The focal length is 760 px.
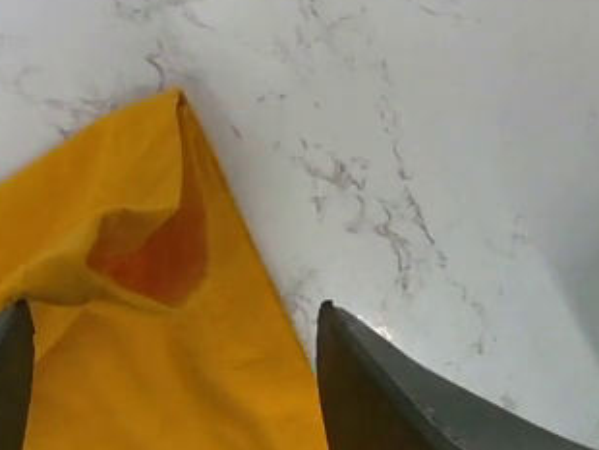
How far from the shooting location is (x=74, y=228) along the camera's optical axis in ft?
0.71

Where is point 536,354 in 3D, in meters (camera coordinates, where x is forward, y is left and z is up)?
(0.239, -0.070, -0.039)

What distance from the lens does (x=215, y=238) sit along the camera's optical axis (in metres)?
0.23

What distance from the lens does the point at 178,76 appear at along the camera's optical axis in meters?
0.23

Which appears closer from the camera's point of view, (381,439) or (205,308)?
(381,439)

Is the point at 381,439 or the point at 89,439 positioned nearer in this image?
the point at 381,439

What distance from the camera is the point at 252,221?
0.771 ft

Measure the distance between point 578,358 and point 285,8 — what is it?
0.453 feet

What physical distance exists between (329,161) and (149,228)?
60mm

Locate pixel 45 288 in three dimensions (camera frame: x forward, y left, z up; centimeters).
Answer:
(20.7, 7.2, -1.8)

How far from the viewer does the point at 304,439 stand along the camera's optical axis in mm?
228

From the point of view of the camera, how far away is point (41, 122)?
9.12 inches

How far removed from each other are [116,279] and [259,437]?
64 millimetres

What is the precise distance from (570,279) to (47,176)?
16.2cm

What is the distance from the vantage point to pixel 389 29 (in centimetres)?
23.8

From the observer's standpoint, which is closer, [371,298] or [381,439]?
[381,439]

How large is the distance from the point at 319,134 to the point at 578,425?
117mm

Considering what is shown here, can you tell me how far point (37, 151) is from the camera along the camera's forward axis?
0.759 feet

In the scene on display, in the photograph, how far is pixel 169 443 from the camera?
0.753 ft

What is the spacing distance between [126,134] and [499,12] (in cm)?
12.0

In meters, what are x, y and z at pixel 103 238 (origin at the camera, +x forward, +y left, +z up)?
(0.212, 0.056, -0.004)
